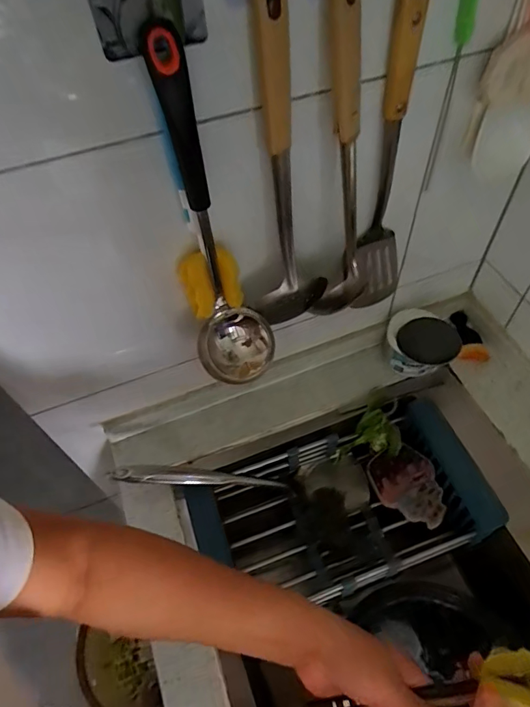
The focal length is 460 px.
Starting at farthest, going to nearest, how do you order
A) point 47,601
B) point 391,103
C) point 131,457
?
point 131,457 → point 391,103 → point 47,601

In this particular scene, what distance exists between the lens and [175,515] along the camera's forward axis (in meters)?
0.604

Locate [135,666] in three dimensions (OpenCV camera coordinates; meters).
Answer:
(-0.278, 0.669, 0.979)

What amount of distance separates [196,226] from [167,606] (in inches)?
12.78

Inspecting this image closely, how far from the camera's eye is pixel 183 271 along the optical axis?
470 mm

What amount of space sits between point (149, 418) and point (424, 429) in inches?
15.83

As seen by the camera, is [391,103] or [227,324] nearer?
[391,103]

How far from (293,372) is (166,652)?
39.1 centimetres

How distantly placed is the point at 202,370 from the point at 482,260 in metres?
0.448

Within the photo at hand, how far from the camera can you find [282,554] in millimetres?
639

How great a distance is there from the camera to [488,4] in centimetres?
38.1

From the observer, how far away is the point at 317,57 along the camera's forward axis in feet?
1.199

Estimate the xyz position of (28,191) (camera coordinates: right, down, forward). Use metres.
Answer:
(-0.191, -0.132, 0.371)

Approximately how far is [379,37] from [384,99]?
0.052 meters

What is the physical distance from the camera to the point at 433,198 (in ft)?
1.791

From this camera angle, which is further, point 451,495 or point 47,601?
point 451,495

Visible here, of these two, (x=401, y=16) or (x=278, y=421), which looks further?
(x=278, y=421)

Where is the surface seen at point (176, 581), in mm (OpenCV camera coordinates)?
(-70, 181, 364)

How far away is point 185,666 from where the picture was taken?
1.599 feet

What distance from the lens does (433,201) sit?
0.551 metres

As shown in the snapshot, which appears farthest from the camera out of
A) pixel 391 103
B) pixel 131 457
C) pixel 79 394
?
pixel 131 457

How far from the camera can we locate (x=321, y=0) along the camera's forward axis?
334 millimetres

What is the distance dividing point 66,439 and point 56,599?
1.065ft
